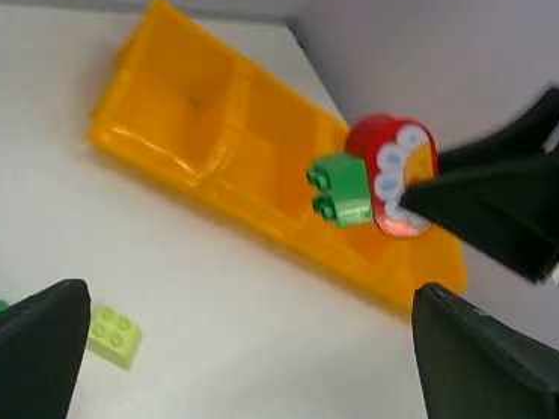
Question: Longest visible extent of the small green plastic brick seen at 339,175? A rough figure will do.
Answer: The actual length of the small green plastic brick seen at 339,175 is close to 4 centimetres.

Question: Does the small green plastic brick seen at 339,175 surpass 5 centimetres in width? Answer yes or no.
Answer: no

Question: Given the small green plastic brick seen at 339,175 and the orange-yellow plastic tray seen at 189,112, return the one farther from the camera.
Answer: Looking at the small green plastic brick seen at 339,175 and the orange-yellow plastic tray seen at 189,112, the one further back is the orange-yellow plastic tray.

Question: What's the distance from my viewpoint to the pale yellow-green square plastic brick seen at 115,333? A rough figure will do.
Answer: The range from the camera to the pale yellow-green square plastic brick seen at 115,333 is 47 centimetres.

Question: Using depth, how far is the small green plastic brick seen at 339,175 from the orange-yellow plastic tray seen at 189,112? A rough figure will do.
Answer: A straight line from the small green plastic brick seen at 339,175 to the orange-yellow plastic tray seen at 189,112 would be 41 centimetres long.

